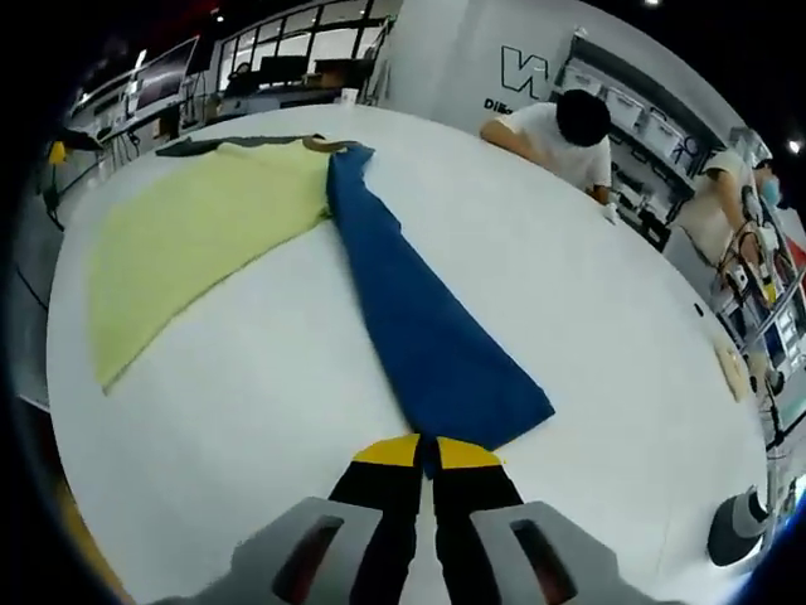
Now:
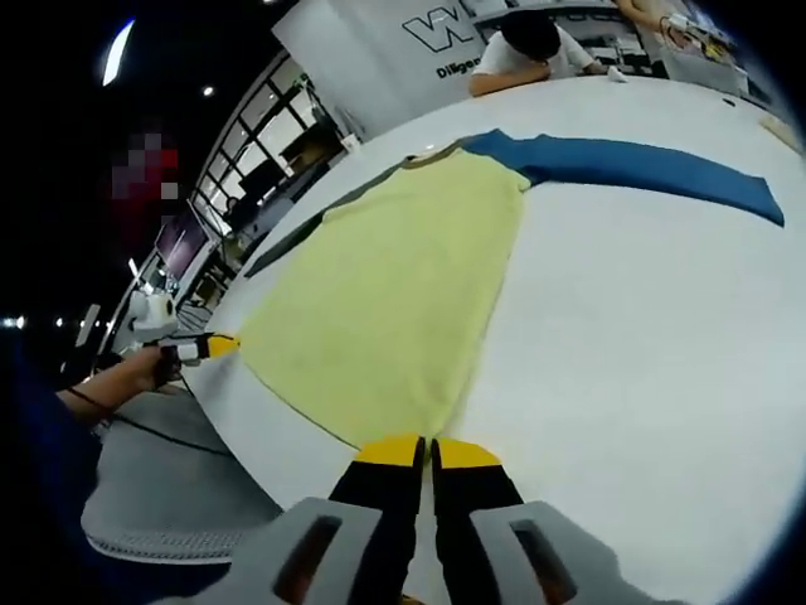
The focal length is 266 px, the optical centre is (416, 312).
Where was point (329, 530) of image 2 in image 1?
on the gripper
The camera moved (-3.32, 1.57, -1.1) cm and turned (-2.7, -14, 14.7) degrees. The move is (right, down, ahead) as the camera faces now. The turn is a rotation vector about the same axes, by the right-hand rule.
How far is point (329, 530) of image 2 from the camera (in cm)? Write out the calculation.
Same point in image 1: it moves with the camera, so can't triangulate
Estimated depth ≈ 4.7 cm
